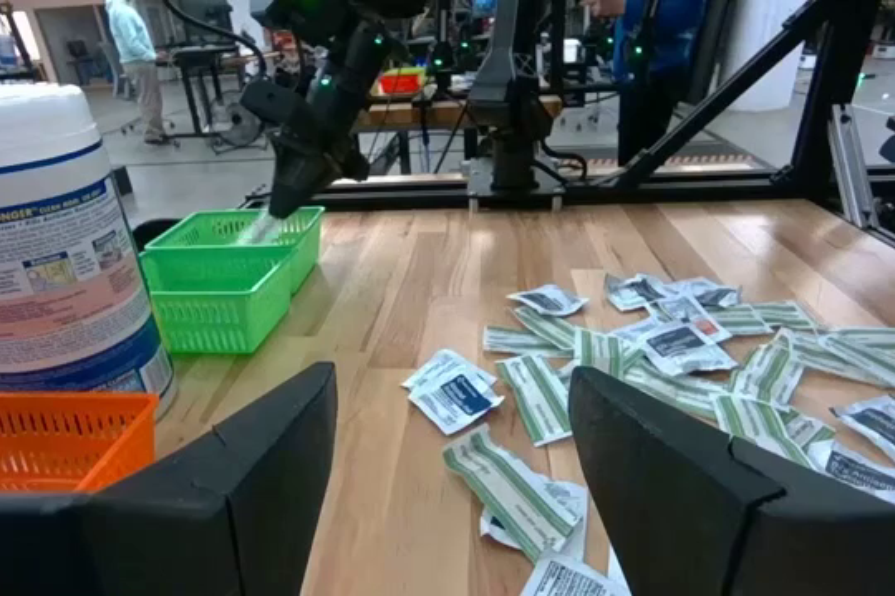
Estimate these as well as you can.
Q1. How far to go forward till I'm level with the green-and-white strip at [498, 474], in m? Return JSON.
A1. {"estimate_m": 0.156}

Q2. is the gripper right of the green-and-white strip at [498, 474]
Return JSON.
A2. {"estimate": false}

